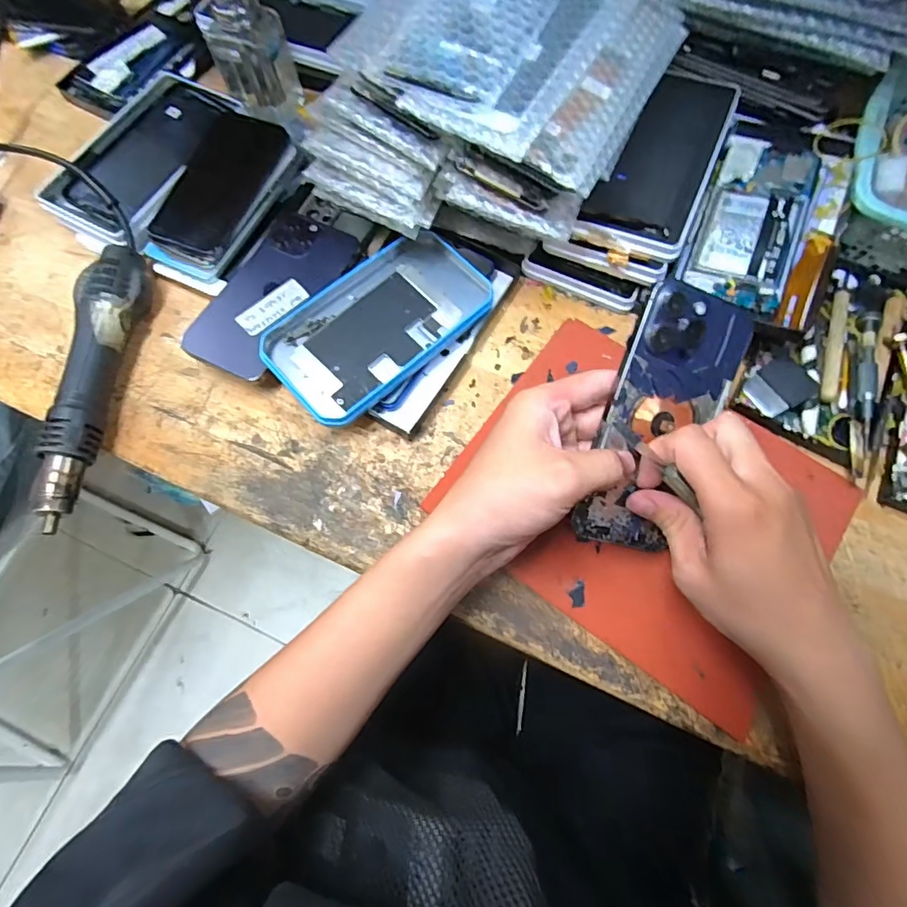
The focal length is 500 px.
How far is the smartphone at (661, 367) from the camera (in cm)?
30.4
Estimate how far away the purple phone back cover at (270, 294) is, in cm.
41.2
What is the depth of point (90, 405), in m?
0.369
